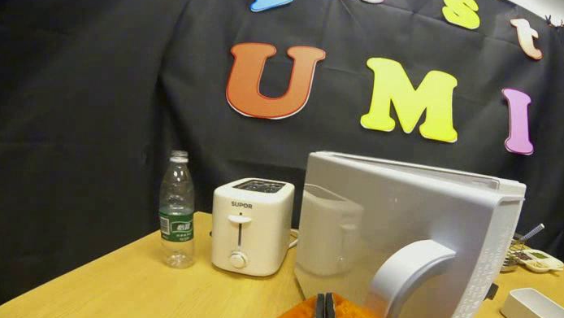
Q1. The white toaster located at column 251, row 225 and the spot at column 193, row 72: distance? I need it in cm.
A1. approximately 63.1 centimeters

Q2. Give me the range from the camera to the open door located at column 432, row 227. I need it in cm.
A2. approximately 12.3 centimeters

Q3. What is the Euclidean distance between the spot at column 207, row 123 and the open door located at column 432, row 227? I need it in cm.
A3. approximately 74.7 centimeters

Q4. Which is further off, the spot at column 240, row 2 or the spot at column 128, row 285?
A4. the spot at column 240, row 2

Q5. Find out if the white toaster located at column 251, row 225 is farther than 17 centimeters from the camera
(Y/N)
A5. Y

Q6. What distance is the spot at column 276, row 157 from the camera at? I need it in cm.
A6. approximately 76.4 centimeters

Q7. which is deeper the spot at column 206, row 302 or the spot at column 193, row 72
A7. the spot at column 193, row 72

